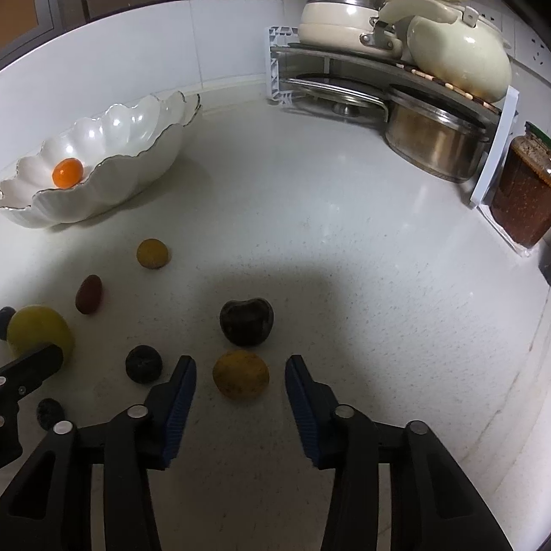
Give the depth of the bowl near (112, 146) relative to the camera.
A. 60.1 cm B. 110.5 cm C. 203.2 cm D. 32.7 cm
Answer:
D
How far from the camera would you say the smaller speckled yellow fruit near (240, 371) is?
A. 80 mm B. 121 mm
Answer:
B
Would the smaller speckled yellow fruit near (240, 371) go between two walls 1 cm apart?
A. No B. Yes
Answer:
A
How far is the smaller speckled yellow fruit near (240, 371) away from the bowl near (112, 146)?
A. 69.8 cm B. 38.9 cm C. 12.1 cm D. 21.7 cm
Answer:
B
